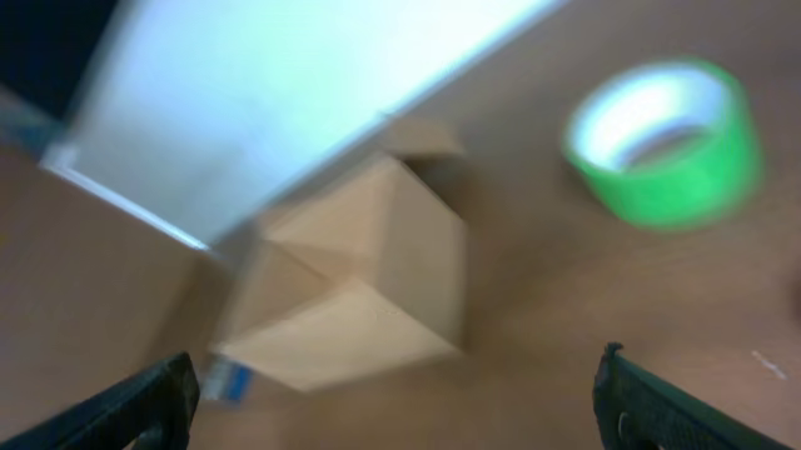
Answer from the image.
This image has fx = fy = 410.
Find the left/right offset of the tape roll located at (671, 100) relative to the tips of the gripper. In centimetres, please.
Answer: right by 17.9 cm
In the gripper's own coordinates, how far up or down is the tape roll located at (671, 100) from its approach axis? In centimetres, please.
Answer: up by 3.5 cm
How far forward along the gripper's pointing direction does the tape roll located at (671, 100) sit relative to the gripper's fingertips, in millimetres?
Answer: 204 mm
